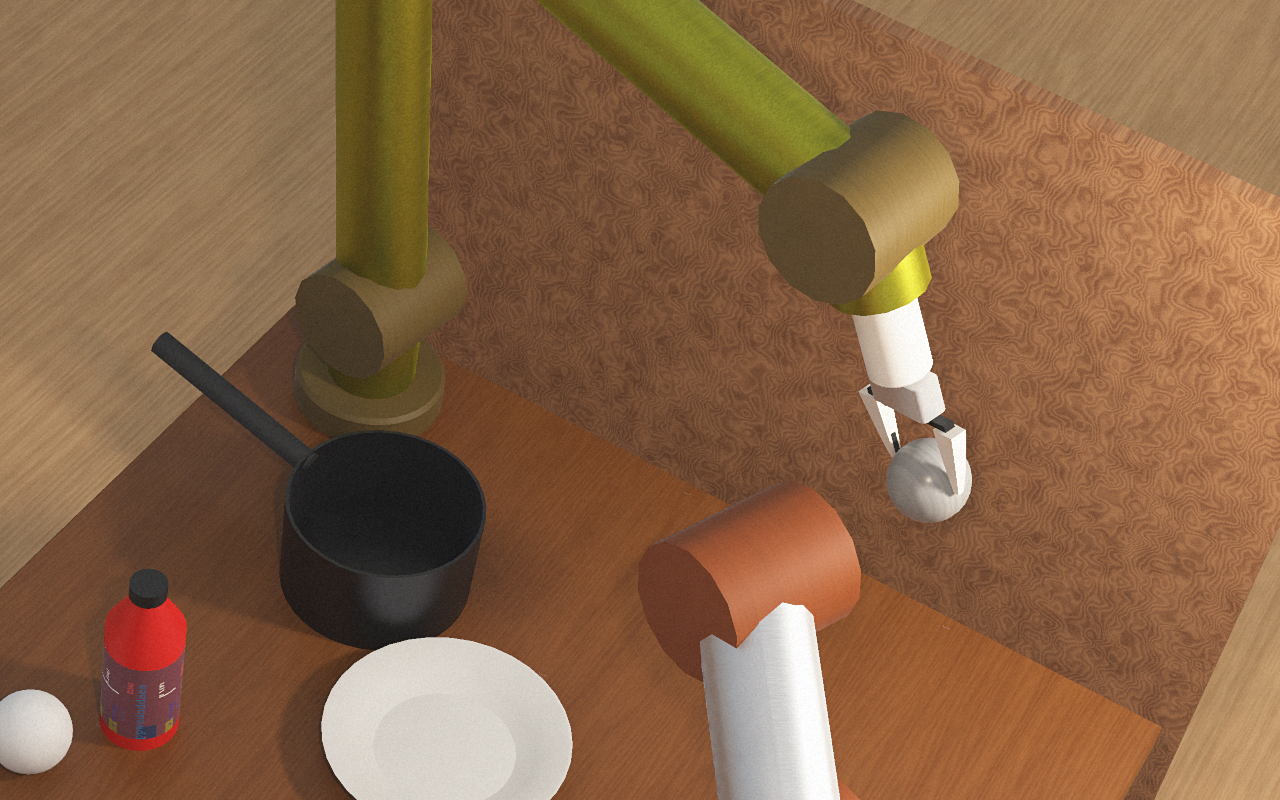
<question>does the camera sit more than 17 ft from the pot at pixel column 363, row 522
Answer yes or no.</question>
<answer>no</answer>
<question>Estimate depth: the plate at pixel column 445, row 725. Report lengths in feet.</question>
<answer>8.1 ft</answer>
<question>So how far away from us is the spot at column 367, row 43 in this picture (feet)?</question>
<answer>7.9 ft</answer>
